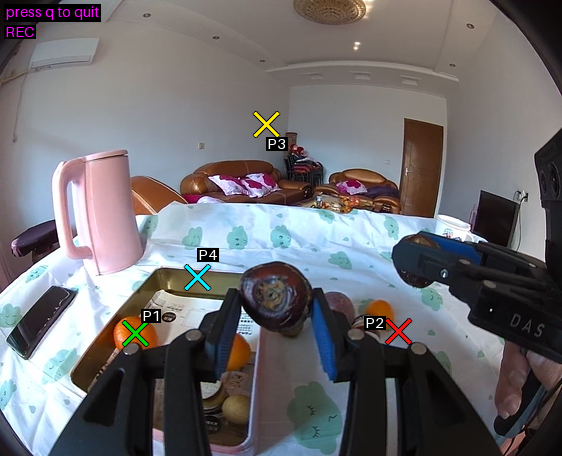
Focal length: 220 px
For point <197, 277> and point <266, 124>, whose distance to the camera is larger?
Point <266, 124>.

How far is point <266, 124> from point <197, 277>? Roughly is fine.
4216 millimetres.

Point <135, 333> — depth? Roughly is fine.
153 millimetres.

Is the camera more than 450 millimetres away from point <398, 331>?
No.

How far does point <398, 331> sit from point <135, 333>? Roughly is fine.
289 millimetres.

